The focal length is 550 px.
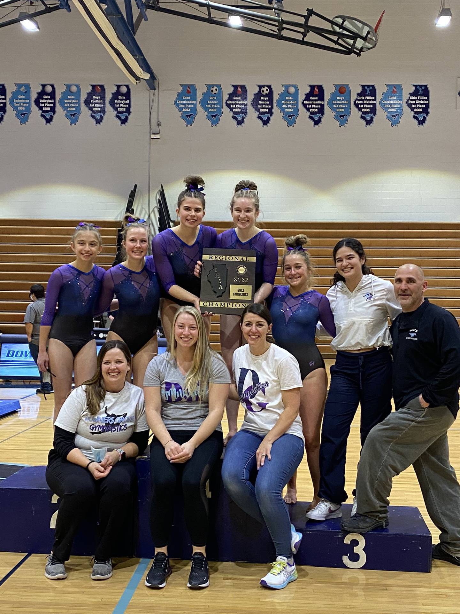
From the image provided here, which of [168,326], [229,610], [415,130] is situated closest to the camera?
[229,610]

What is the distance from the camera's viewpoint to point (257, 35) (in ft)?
37.1

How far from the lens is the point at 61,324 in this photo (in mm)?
3205

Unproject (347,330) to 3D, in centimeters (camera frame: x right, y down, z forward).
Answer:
(62, 13, 290)

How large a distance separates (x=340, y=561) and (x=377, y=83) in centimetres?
1047

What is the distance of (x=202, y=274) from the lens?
10.2 feet

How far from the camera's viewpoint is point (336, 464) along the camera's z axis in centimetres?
279

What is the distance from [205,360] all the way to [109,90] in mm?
10103

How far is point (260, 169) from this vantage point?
1120cm

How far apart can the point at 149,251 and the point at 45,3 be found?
189 inches

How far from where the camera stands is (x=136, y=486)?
2791 mm

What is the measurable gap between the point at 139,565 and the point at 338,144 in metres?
9.97

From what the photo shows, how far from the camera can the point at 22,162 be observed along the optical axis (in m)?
11.5

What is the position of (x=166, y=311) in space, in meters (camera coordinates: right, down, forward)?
(-0.38, 0.03, 3.29)

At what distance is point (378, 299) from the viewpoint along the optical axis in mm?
2895

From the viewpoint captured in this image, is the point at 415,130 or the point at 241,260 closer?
the point at 241,260

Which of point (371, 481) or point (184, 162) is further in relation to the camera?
point (184, 162)

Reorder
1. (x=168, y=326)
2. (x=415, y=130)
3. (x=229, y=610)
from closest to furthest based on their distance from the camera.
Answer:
(x=229, y=610)
(x=168, y=326)
(x=415, y=130)

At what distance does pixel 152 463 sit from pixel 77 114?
1039cm

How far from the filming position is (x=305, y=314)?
2967mm

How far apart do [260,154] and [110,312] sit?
851 centimetres

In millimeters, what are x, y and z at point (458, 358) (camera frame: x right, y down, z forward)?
(1060, 238, 2539)

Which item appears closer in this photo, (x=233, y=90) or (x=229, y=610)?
(x=229, y=610)
